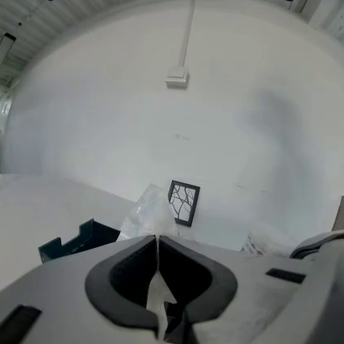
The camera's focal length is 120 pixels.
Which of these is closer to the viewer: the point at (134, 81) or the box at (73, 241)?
The box at (73, 241).
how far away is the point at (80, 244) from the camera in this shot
About 179 mm.
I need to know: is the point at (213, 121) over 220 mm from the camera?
Yes.
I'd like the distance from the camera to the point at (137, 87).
About 508 mm.
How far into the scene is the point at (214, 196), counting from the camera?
About 463 mm.
